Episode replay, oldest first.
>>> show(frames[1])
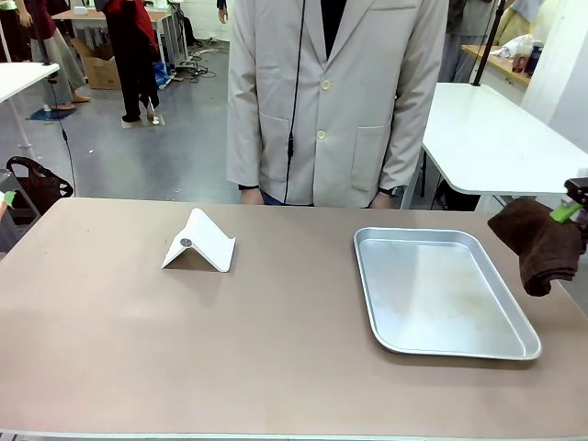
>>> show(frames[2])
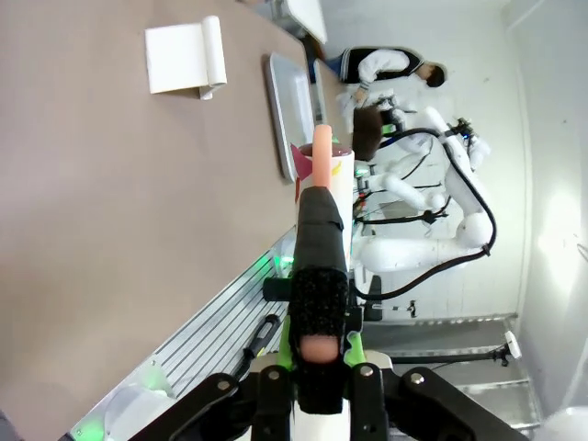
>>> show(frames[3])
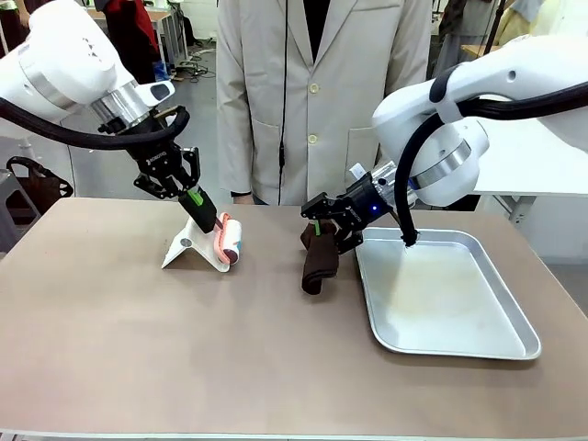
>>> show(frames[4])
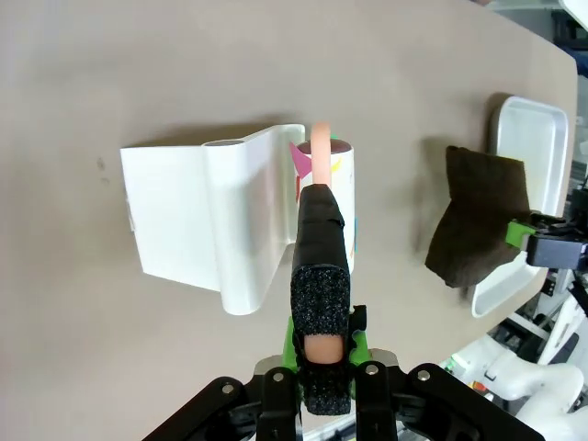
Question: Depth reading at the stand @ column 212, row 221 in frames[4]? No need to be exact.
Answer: It's about 19 centimetres away.

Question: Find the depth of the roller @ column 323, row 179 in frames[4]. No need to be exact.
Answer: 17 centimetres from the camera.

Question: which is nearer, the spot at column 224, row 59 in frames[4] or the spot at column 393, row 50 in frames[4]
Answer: The spot at column 224, row 59 in frames[4], by the look of it.

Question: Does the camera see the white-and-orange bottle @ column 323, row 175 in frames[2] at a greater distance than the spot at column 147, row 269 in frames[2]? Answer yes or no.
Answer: no

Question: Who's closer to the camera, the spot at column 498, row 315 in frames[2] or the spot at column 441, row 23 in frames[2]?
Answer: That would be the spot at column 441, row 23 in frames[2].

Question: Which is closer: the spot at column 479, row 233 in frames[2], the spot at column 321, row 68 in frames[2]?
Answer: The spot at column 479, row 233 in frames[2], it seems.

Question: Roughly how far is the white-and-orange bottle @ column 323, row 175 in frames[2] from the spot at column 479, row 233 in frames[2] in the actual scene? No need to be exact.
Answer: 90 centimetres or so.

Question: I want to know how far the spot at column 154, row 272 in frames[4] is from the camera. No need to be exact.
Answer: 25 centimetres or so.

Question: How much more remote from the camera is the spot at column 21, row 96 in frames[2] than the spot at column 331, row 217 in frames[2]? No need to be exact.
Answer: 10 centimetres.

